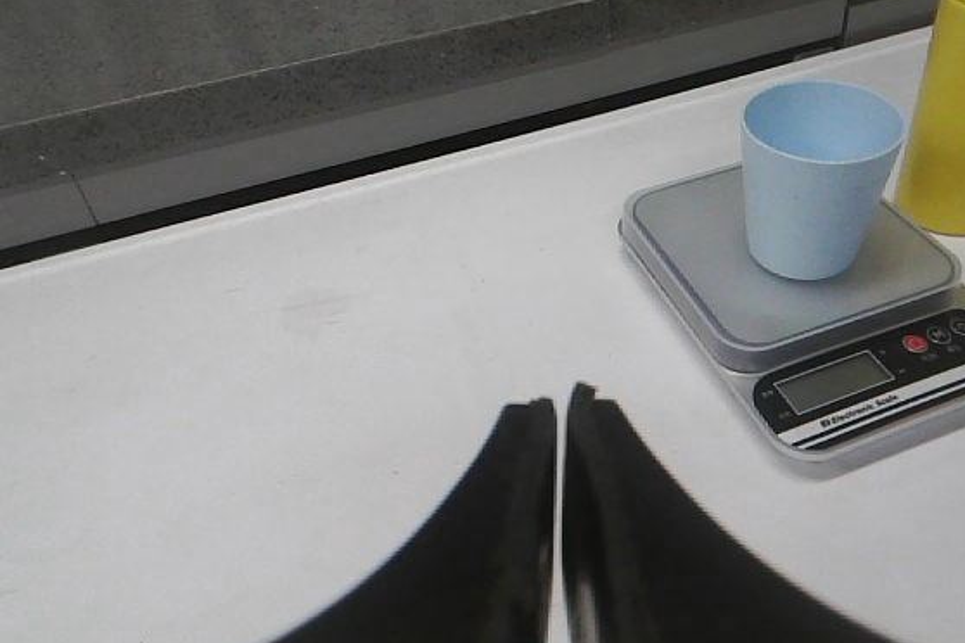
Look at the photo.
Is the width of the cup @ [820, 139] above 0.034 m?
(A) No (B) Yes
(B) Yes
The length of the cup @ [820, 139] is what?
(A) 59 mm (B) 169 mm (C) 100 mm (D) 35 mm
(C) 100 mm
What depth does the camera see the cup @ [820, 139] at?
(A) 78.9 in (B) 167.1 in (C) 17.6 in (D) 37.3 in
(C) 17.6 in
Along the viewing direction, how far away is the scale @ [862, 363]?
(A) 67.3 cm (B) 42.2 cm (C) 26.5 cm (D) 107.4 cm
(B) 42.2 cm
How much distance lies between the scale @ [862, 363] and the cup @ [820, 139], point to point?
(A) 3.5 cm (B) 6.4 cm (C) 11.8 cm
(C) 11.8 cm
